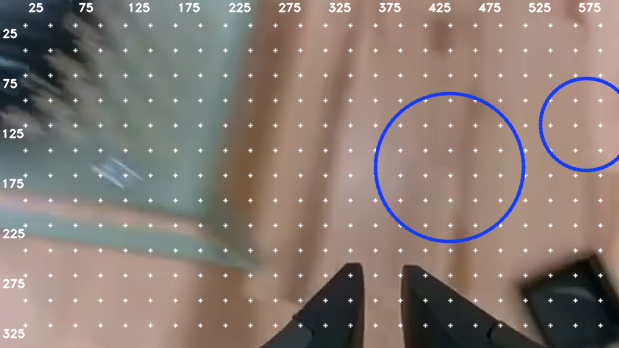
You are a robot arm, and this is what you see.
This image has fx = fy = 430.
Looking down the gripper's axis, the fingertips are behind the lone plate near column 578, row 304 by 15.2 centimeters.
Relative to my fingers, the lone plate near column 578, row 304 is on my right.
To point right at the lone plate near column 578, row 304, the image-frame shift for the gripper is down.
